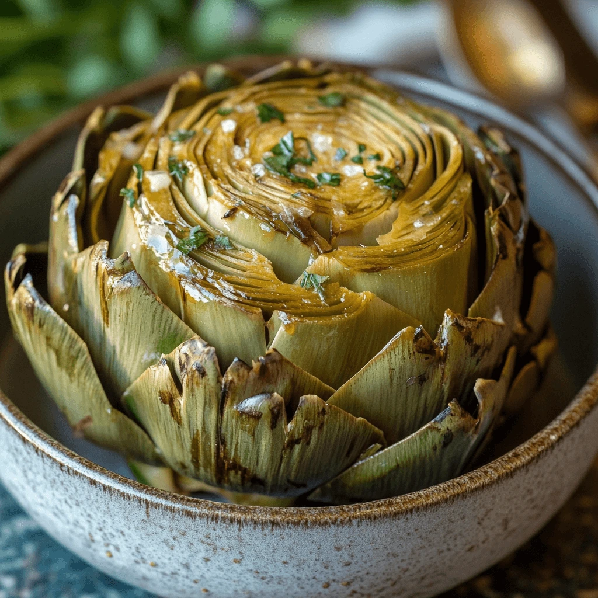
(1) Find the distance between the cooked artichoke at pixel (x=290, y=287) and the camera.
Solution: 9.2 in.
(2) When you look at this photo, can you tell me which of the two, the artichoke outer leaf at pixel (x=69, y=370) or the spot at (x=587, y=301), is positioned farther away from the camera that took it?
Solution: The farther one is the spot at (x=587, y=301).
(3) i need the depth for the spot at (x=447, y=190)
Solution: Maybe 10.0 in.
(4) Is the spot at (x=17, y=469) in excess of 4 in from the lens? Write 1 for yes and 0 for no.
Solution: 1
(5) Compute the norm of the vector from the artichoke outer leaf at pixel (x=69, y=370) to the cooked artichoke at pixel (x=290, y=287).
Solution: Looks like 1.9 in.
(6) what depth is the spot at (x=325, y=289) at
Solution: The spot at (x=325, y=289) sits about 9.2 in away.
